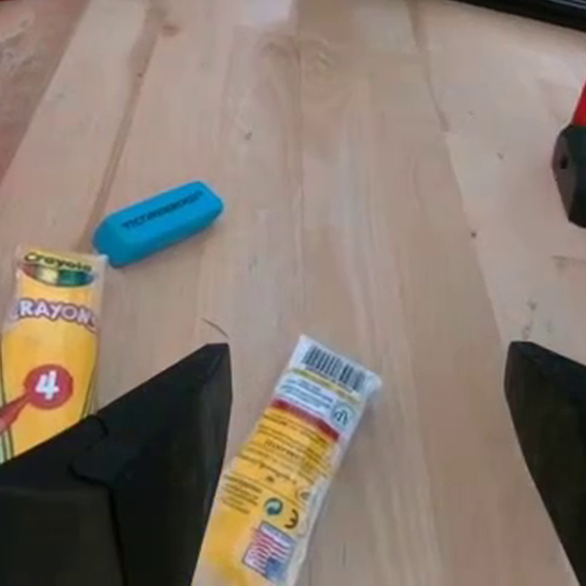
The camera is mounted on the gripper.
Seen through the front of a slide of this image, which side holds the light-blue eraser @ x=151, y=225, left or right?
left
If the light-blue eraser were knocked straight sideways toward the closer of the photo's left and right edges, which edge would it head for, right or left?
left
